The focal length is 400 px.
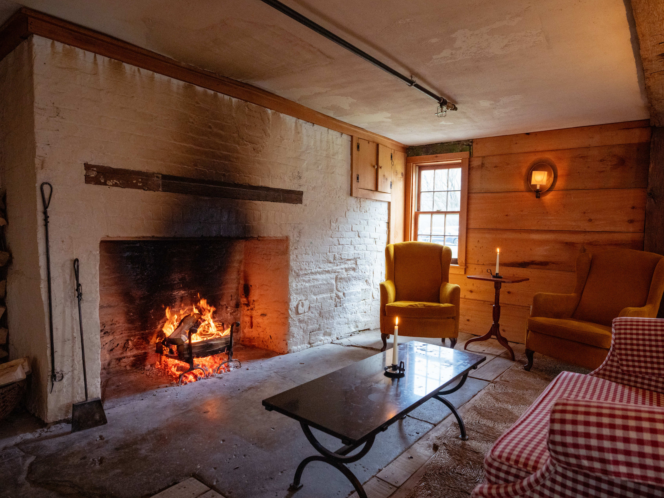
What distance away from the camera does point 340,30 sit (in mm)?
2327

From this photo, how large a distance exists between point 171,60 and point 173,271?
1.68 metres

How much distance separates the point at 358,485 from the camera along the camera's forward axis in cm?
159

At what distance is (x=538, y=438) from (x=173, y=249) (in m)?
3.01

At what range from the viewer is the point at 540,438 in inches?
55.4

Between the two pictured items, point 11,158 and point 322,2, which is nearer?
point 322,2

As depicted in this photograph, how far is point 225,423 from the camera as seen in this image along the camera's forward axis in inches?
95.6

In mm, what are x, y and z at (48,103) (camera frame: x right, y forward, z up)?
(-1617, 2299, 829)

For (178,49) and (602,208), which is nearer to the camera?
(178,49)

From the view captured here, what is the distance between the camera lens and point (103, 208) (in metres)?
2.53

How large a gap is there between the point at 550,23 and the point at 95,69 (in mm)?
2682

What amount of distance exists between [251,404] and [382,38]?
8.18 ft

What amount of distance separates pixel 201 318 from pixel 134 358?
2.03 ft

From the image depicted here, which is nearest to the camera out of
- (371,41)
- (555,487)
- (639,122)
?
(555,487)

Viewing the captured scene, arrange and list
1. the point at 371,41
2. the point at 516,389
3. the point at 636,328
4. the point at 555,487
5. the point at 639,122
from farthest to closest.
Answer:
the point at 639,122
the point at 516,389
the point at 371,41
the point at 636,328
the point at 555,487

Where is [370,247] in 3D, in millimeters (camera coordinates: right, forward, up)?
(472, 4838, 18)

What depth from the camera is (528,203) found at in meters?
4.47

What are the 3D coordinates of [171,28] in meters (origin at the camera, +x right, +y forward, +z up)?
(-0.94, 2.36, 1.29)

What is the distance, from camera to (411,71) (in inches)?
114

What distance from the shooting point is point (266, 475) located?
191 cm

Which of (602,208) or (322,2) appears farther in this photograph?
(602,208)

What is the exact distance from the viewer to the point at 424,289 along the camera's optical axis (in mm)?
4282

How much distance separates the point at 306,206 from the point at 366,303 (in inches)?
60.1
